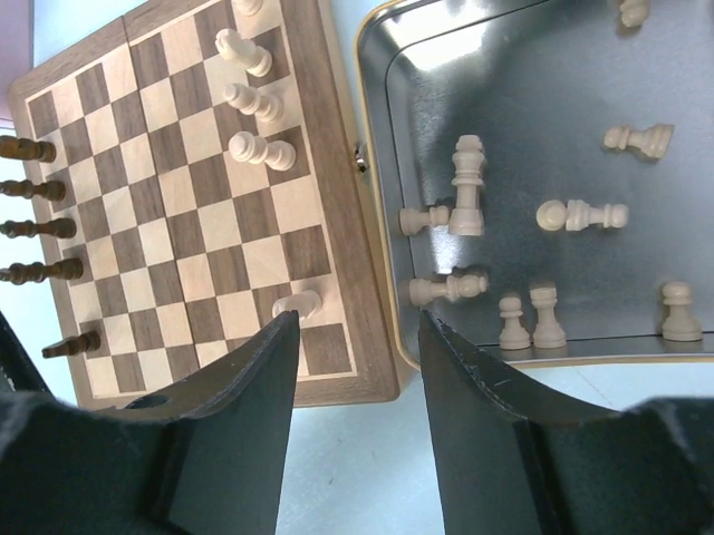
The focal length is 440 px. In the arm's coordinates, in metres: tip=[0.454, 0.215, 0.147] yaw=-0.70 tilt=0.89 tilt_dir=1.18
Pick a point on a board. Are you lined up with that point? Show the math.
Board: pixel (192, 240)
Going straight down, the gripper lands at: (425, 289)
Gap right in the image ≈ -0.161 m
Gap up in the image ≈ 0.029 m
Image right, in the arm's axes = (cos(yaw), sin(yaw)) = (cos(-0.70), sin(-0.70)) = (0.765, -0.644)
Image up, in the arm's axes = (-sin(yaw), cos(yaw)) = (0.644, 0.765)
Move = gap right × image right + gap up × image up = -0.161 × (0.765, -0.644) + 0.029 × (0.644, 0.765) = (-0.104, 0.126) m
New position = tip + move = (0.454, 0.215) + (-0.104, 0.126) = (0.350, 0.341) m
Distance to move = √((-0.104)² + 0.126²) = 0.163 m
Lined up (within 0.02 m)? 0.163 ≥ 0.02, so no
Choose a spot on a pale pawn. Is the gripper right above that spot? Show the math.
Pale pawn: pixel (247, 147)
Going straight down, the gripper lands at: (425, 289)
Gap right in the image ≈ -0.081 m
Gap up in the image ≈ 0.076 m
Image right, in the arm's axes = (cos(yaw), sin(yaw)) = (cos(-0.70), sin(-0.70)) = (0.765, -0.644)
Image up, in the arm's axes = (-sin(yaw), cos(yaw)) = (0.644, 0.765)
Move = gap right × image right + gap up × image up = -0.081 × (0.765, -0.644) + 0.076 × (0.644, 0.765) = (-0.013, 0.110) m
New position = tip + move = (0.454, 0.215) + (-0.013, 0.110) = (0.441, 0.325) m
Distance to move = √((-0.013)² + 0.110²) = 0.111 m
Lined up (within 0.02 m)? 0.111 ≥ 0.02, so no
